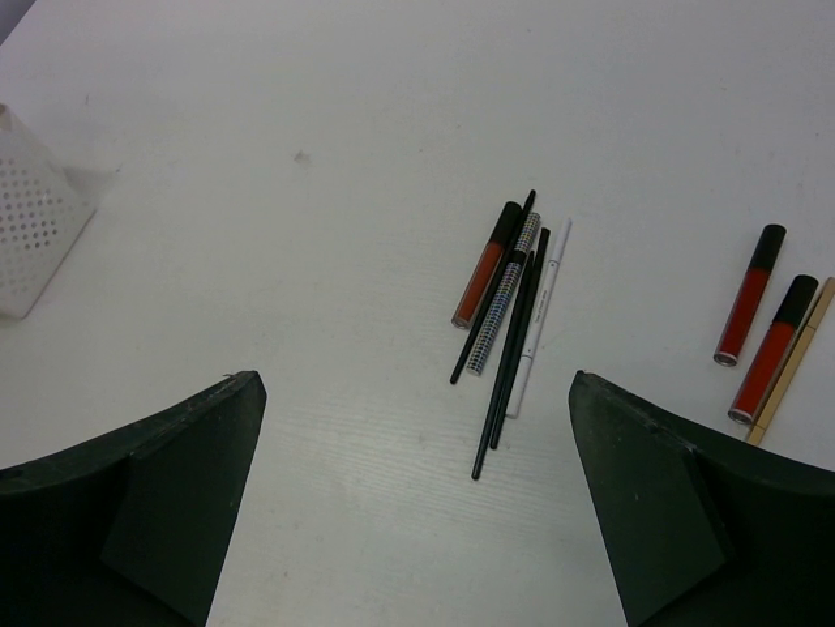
the black cap at <804, 286> horizontal offset from tool tip ... 0.24 metres to the right
fingertip distance (the white pencil) ... 0.22 metres
TCP advance needed to reach the black cap at <804, 286> ... 0.13 metres
